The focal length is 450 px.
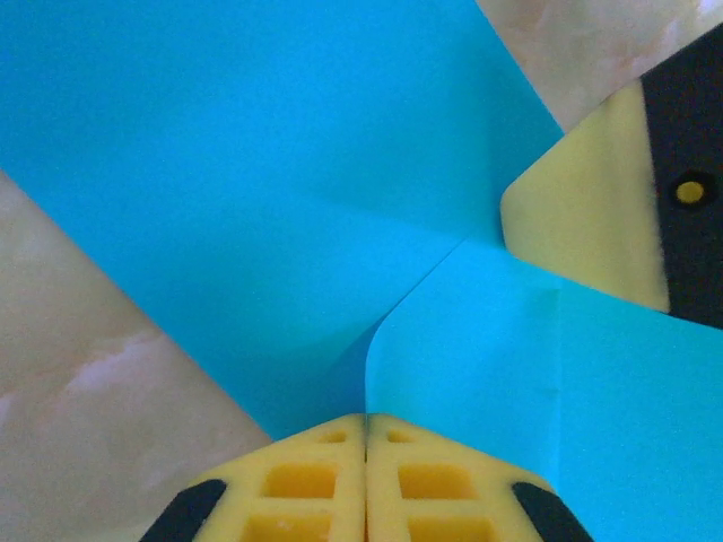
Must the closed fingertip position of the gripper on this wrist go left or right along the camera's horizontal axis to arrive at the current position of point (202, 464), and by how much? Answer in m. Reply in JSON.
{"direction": "left", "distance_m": 0.032}

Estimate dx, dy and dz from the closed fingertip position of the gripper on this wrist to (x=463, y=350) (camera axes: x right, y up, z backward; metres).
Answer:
(0.022, 0.012, -0.005)

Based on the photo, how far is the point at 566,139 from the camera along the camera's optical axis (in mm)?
78

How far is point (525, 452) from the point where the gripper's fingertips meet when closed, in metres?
0.042

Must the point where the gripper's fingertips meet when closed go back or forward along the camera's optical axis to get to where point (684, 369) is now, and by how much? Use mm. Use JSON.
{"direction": "forward", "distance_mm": 24}

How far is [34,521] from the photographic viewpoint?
3.09 inches

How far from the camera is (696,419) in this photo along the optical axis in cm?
12.1

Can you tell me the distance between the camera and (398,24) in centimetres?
9.7

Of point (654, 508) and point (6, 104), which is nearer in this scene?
point (6, 104)

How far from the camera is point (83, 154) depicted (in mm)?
80

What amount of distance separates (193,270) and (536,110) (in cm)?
8.7

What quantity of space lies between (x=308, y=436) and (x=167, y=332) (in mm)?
33

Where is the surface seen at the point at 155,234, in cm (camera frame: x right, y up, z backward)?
(-3.9, 0.7, -8.4)

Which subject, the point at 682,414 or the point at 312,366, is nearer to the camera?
the point at 312,366

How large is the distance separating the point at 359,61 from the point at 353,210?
0.032 m

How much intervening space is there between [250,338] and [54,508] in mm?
45

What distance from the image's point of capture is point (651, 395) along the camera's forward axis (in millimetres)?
116

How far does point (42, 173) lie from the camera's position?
7.8 centimetres

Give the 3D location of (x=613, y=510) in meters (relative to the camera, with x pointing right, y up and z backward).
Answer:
(0.065, -0.062, -0.113)

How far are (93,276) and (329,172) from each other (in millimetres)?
49

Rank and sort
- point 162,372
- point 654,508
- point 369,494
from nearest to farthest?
point 369,494 < point 162,372 < point 654,508

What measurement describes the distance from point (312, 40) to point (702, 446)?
0.145 metres

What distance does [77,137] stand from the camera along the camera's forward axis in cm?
8.0

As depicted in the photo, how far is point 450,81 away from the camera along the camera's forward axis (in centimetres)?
10.1

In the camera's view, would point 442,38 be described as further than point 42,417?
Yes

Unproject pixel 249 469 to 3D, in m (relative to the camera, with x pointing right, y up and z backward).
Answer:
(-0.017, -0.031, -0.068)

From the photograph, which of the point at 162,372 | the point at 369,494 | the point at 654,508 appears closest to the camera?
the point at 369,494
